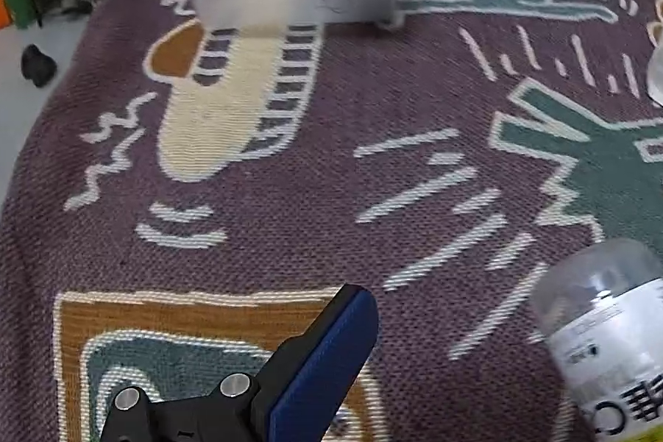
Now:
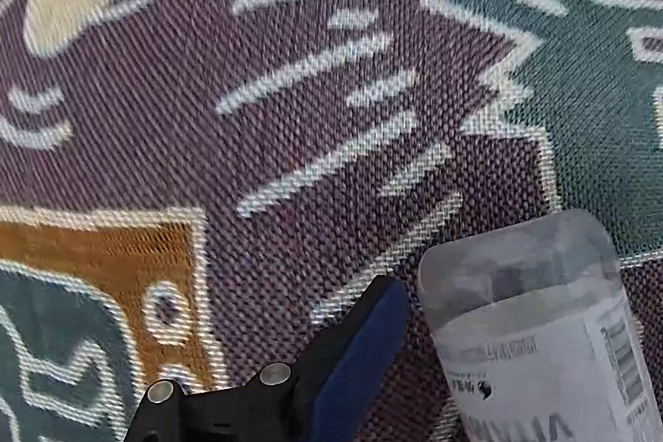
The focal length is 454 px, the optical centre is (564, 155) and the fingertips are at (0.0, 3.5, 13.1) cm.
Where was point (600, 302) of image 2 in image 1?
[658, 282]
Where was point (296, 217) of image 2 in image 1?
[431, 288]
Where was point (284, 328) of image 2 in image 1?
[429, 365]
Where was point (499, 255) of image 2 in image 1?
[582, 274]
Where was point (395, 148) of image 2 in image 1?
[494, 238]
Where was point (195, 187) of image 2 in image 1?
[347, 273]
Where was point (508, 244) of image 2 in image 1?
[586, 263]
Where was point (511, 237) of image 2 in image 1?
[587, 258]
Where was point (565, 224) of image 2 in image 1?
[624, 245]
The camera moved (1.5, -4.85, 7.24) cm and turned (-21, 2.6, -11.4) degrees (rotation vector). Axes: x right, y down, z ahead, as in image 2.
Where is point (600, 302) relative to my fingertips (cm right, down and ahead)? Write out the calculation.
In image 1: (658, 282)
Lens distortion: small
Without the rotation = (658, 282) rotated by (21, -2.6, 11.4) degrees = (624, 126)
Parallax in y = 126 - 302 = -176 px
Pixels from centre = 126 - 155 = -29 px
Depth = (focal length · move down - pixels from centre · move ahead) / parallax = (454 · (-4.85) - (-29) · 7.24) / (-176) = (-2201.9 - (-209.96)) / (-176) = -1991.94 / (-176) = 11.3 cm
Right of the camera = (x - centre x) · depth / focal length = (600 - 564) · 11.3 / 454 = 0.9 cm
Down from the camera = (y - centre y) · depth / focal length = (302 - 155) · 11.3 / 454 = 3.7 cm
From the fingertips = (right, down, depth) - fingertips = (0.9, 3.7, 11.3) - (0.0, 3.5, 13.1) = (0.9, 0.2, -1.8) cm
Would the fingertips close on that exact spot? yes
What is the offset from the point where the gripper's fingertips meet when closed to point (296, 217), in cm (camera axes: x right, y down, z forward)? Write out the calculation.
In image 1: (431, 288)
Lens distortion: noticeable, but triangulation still works here
Without the rotation = (431, 288) rotated by (21, -2.6, 11.4) degrees = (405, 89)
Parallax in y = 89 - 217 = -128 px
Pixels from centre = 89 - 155 = -66 px
Depth = (focal length · move down - pixels from centre · move ahead) / parallax = (454 · (-4.85) - (-66) · 7.24) / (-128) = (-2201.9 - (-477.84)) / (-128) = -1724.06 / (-128) = 13.5 cm
Right of the camera ≈ -9.2 cm
Down from the camera ≈ 2.1 cm
From the fingertips = (right, down, depth) - fingertips = (-9.2, 2.1, 13.5) - (0.0, 3.5, 13.1) = (-9.2, -1.4, 0.4) cm
Would the fingertips close on that exact spot? no
